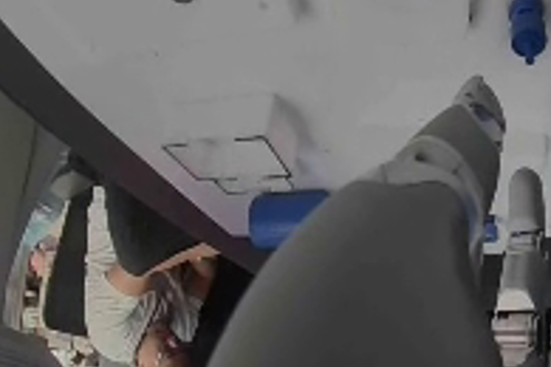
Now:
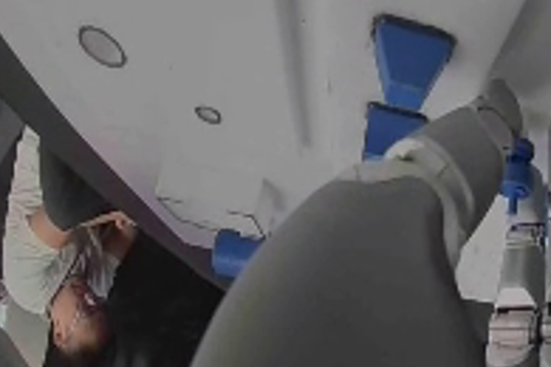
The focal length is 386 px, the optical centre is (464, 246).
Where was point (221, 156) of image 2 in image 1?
[220, 73]
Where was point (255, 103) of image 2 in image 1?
out of view
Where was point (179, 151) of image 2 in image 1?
[178, 85]
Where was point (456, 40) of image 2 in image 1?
out of view
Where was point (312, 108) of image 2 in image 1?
out of view
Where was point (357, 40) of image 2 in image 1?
out of view
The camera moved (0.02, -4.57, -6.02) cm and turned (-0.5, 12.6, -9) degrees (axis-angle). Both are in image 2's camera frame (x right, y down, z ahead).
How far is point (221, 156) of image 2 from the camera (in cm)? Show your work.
Same point in image 1: (220, 73)
Lens distortion: too large to triangulate
Depth ≈ 18.4 cm
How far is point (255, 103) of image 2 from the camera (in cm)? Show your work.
Same point in image 1: out of view, so can't triangulate
Depth ≈ 13.3 cm
